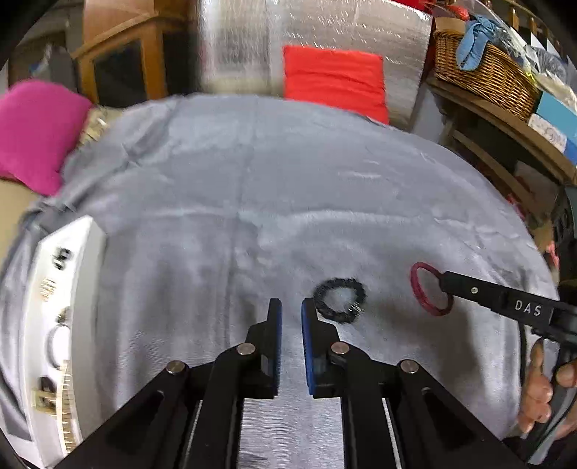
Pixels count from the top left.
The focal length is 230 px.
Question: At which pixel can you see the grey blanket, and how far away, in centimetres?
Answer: (252, 200), 32.7cm

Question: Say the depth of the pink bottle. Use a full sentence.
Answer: I can't spot any pink bottle.

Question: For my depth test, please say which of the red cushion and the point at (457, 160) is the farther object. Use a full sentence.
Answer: Comparing the point at (457, 160) and the red cushion, the more distant object is the red cushion.

